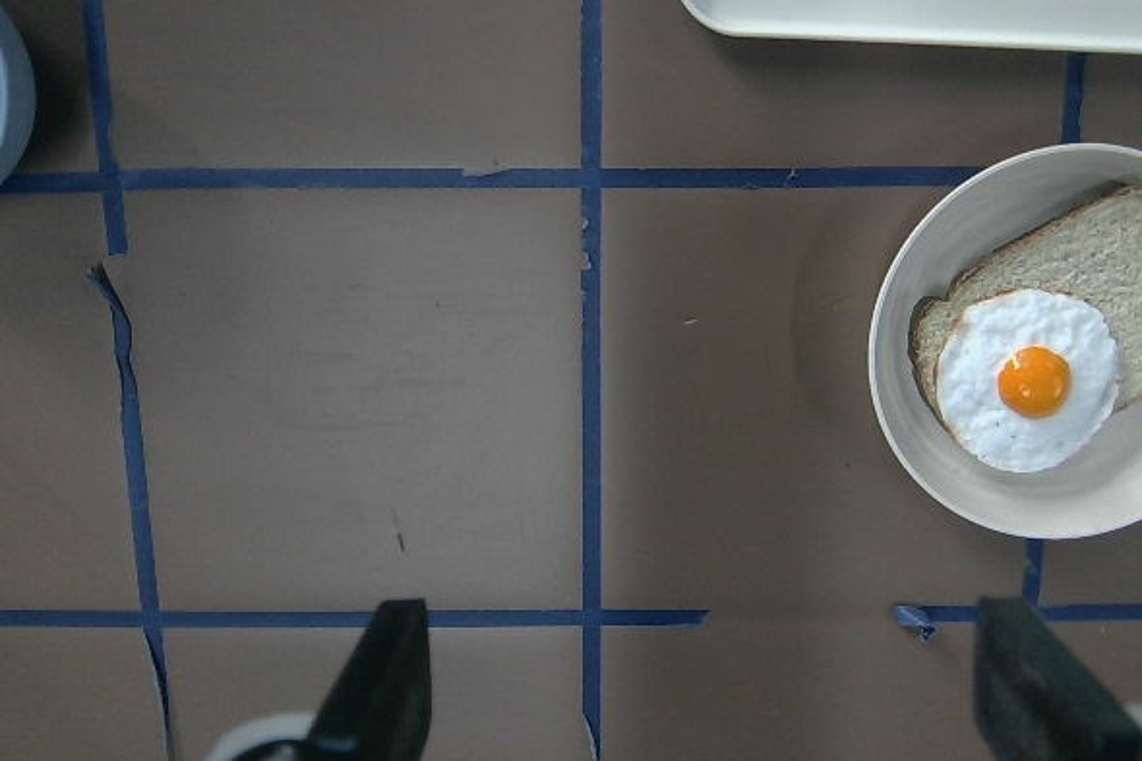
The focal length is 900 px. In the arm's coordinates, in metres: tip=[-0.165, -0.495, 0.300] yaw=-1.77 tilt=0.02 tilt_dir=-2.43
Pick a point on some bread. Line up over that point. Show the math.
Bread: at (1104, 252)
Spot straight below the gripper: (643, 336)
Offset right in the image ~ 0.227 m
Offset up in the image ~ 0.039 m
Image right, in the arm's axes = (cos(yaw), sin(yaw)) = (cos(-1.77), sin(-1.77)) = (-0.198, -0.980)
Image up, in the arm's axes = (-sin(yaw), cos(yaw)) = (0.980, -0.198)
Move = offset right * image right + offset up * image up = 0.227 * (-0.198, -0.980) + 0.039 * (0.980, -0.198) = (-0.007, -0.230) m
Target = tip + move = (-0.165, -0.495) + (-0.007, -0.230) = (-0.172, -0.725) m
Length of the move = sqrt((-0.007)**2 + (-0.230)**2) = 0.230 m
Lined up already (within 0.02 m)? 0.230 >= 0.02, so no
